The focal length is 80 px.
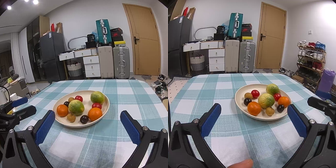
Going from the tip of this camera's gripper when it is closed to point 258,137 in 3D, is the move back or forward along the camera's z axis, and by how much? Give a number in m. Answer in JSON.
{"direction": "forward", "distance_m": 0.047}

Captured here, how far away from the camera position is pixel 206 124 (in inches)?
2.50

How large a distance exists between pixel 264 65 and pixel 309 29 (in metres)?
1.935

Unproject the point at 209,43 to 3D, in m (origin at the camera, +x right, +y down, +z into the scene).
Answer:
(-0.993, -0.916, 1.479)

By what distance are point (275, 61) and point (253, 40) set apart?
1.059 m

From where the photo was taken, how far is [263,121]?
0.235 metres

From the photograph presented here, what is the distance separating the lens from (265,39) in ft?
7.172

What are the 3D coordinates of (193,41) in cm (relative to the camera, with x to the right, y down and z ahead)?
(-145.8, -102.4, 136.6)

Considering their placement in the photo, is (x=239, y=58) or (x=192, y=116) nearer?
(x=192, y=116)

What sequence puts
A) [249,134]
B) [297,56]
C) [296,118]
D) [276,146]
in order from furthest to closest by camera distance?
[297,56], [249,134], [276,146], [296,118]

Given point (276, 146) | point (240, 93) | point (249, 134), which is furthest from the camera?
point (240, 93)

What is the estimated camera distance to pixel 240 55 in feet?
5.758

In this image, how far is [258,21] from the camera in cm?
185.0

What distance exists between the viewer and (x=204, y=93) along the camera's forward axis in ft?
1.083

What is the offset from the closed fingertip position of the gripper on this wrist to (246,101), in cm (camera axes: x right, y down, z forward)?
(-2.4, 3.4, 15.1)

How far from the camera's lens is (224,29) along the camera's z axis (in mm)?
1498

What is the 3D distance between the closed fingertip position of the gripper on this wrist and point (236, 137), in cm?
12.8

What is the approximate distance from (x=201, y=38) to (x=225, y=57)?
0.957 meters

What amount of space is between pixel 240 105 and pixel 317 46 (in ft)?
6.211

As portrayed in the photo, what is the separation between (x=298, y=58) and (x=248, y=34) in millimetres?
1588

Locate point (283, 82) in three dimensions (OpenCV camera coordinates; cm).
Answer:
(21.6, -0.6, 51.9)

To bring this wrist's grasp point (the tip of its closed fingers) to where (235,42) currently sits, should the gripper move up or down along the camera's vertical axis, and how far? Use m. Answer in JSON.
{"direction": "up", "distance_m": 0.984}

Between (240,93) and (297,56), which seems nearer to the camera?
(240,93)

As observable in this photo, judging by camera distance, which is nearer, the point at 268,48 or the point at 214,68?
the point at 214,68

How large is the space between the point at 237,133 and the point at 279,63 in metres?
2.868

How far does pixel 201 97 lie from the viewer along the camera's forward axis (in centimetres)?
30.0

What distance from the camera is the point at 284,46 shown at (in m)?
2.455
